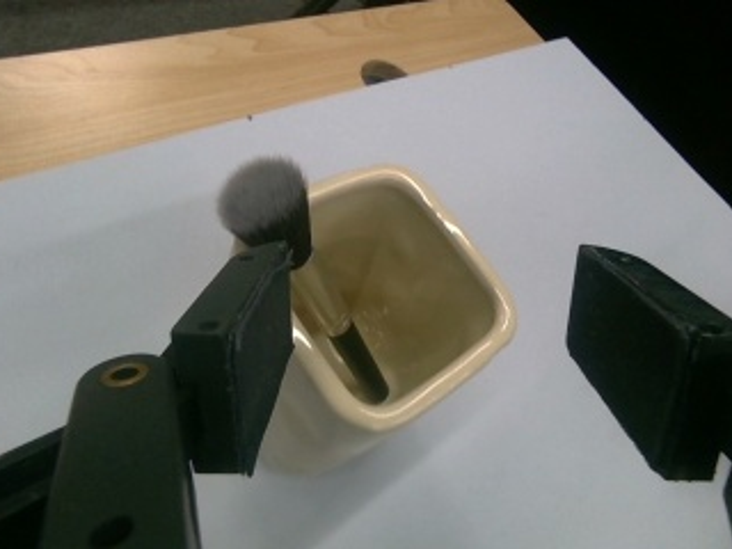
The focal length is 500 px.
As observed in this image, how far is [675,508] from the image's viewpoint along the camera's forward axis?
11.46 inches

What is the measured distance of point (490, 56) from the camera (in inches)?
19.85

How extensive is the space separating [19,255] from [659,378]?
26.2cm

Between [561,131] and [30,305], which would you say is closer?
[30,305]

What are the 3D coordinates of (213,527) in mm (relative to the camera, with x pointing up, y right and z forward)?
(-106, -63, 208)

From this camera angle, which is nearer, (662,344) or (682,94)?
(662,344)

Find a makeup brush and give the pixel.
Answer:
[277,236]

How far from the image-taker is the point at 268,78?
0.377m

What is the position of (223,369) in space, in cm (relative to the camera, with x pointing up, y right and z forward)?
(-1.4, -2.0, 7.1)

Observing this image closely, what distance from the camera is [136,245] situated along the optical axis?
25.5 centimetres

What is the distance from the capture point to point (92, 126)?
30.4 cm

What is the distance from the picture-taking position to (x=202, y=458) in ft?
0.247

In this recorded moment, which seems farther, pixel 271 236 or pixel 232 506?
pixel 232 506

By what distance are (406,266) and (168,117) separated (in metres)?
0.208

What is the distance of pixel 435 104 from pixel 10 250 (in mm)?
304

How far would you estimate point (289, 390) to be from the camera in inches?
6.19

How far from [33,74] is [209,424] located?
32.7 cm

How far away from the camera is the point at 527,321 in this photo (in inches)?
12.67
